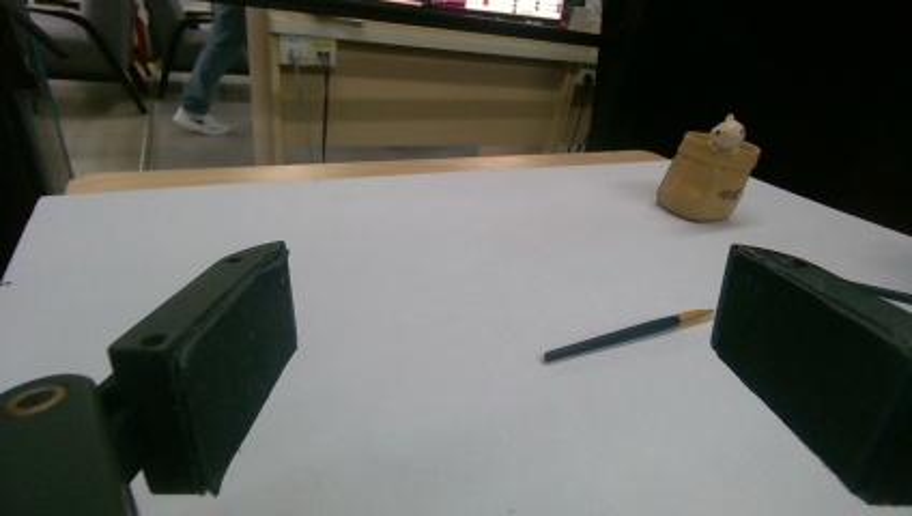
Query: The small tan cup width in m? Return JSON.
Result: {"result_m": 0.074}
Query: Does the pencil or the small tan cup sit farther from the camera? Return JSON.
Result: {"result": "small tan cup"}
